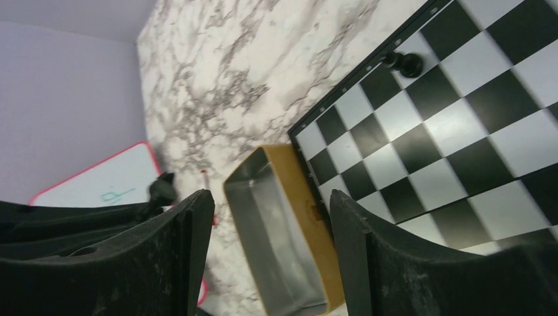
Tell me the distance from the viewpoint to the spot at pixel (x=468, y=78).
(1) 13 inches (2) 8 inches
2
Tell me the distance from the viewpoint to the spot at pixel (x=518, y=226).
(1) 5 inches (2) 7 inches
2
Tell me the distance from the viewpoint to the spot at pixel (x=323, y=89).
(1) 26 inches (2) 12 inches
2
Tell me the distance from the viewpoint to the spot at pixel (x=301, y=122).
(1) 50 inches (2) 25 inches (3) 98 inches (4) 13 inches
4
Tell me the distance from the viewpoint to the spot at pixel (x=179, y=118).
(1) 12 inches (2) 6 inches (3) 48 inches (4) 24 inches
4
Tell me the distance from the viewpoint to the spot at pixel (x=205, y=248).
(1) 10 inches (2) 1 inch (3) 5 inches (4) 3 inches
3
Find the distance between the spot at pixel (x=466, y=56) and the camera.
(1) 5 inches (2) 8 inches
2
